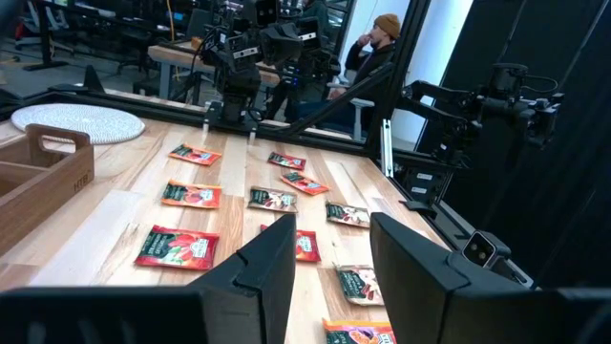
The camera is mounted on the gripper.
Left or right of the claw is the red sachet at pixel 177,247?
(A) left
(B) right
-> (A) left
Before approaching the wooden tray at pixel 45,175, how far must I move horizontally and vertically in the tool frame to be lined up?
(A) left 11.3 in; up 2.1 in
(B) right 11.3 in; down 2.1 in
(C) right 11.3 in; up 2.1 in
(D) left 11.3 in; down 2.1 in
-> (D) left 11.3 in; down 2.1 in
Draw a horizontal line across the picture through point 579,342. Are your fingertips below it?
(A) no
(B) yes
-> (A) no
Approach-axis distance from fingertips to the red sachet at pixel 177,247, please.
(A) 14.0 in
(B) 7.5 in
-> (B) 7.5 in
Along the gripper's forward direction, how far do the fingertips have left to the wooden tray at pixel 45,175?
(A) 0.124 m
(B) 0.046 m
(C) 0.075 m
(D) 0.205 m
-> (D) 0.205 m
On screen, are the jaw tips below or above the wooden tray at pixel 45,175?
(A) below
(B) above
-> (A) below
